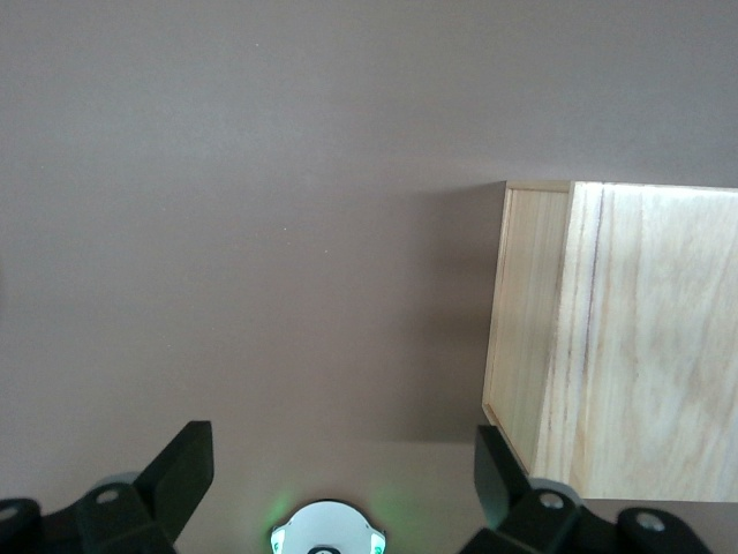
1. For this image, determine the depth of the surface at 82,119.
60.6 cm
2. How far is the surface at 82,119 to the box at pixel 624,346?
73.1 cm
3. distance camera the box at pixel 624,346
45.4 cm
4. How far is the surface at 183,122 from me, looking through this camera?
60.9 cm
5. Camera-to-surface at 27,150 range?
61.3 cm
6. Does the surface at 506,186 sit beyond the 30 cm mark from the camera? Answer yes or no.
yes
